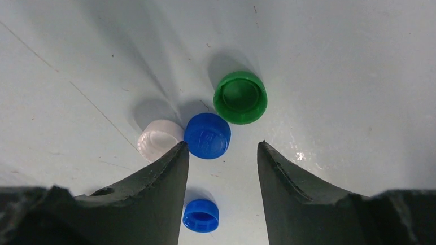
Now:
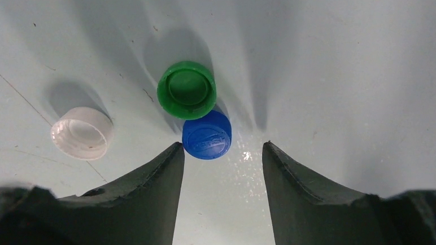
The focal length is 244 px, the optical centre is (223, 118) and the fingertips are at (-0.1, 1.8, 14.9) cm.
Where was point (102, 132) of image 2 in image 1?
[178, 140]
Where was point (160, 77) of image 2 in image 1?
[215, 88]
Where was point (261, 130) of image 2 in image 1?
[313, 130]
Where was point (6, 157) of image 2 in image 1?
[92, 166]
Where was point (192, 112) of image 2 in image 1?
[245, 117]
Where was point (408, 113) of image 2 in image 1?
out of view
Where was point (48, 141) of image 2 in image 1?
[124, 152]
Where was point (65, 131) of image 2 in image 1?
[147, 140]
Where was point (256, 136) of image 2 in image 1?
[308, 136]
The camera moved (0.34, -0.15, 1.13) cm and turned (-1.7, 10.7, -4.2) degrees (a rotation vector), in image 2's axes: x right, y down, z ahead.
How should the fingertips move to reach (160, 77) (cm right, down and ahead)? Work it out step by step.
Same point in image 1: (215, 88)
Lens distortion: small
Without the rotation = (215, 88) rotated by (1.7, -10.7, 4.2) degrees = (171, 78)
Shift in x = 171 - 160 = 11 px
Pixels from centre = 171 - 223 = -52 px
Depth = (focal length * move right - pixels from centre * move ahead) / shift = (244 * 0.34 - (-52) * 1.13) / 11 = (82.96 - (-58.76)) / 11 = 141.72 / 11 = 12.9 cm
Right of the camera = (x - centre x) * depth / focal length = (160 - 223) * 12.9 / 244 = -3.3 cm
Down from the camera = (y - centre y) * depth / focal length = (77 - 118) * 12.9 / 244 = -2.2 cm
Offset = (right, down, depth) - fingertips = (-3.3, -2.2, 12.9) - (-0.1, 1.8, 14.9) = (-3.2, -4.0, -2.0) cm
If I closed now, would that point be between the fingertips? no
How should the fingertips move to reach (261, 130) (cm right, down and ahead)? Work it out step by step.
Same point in image 1: (313, 130)
Lens distortion: small
Without the rotation = (313, 130) rotated by (1.7, -10.7, 4.2) degrees = (263, 127)
Shift in y = 127 - 130 = -3 px, too small to triangulate
Depth by eye ~ 15.4 cm
Right of the camera = (x - centre x) * depth / focal length = (261 - 223) * 15.4 / 244 = 2.4 cm
Down from the camera = (y - centre y) * depth / focal length = (130 - 118) * 15.4 / 244 = 0.8 cm
Offset = (right, down, depth) - fingertips = (2.4, 0.8, 15.4) - (-0.1, 1.8, 14.9) = (2.5, -1.0, 0.5) cm
If I closed now, would that point be between the fingertips? maybe
